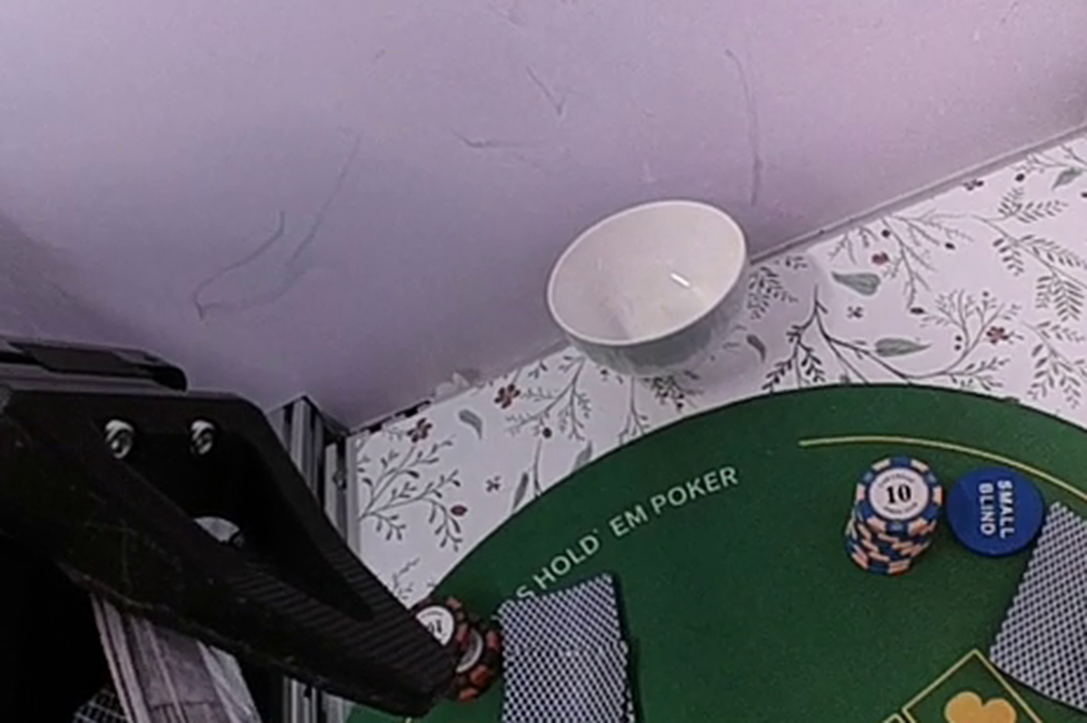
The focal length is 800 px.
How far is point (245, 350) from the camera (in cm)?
57.4
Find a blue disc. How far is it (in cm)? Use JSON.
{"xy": [996, 508], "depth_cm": 32.0}
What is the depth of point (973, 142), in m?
0.51
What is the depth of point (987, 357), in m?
0.38
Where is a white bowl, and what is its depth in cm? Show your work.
Position in the image: (646, 289)
Opposite edges: (564, 332), (744, 242)
Span in the image = √((744 - 564)² + (332 - 242)²) = 201 px
Actual span ≈ 11.3 cm
Distance from the camera = focal length × actual span / span in the image = 800 × 11.3 / 201 = 45.0 cm
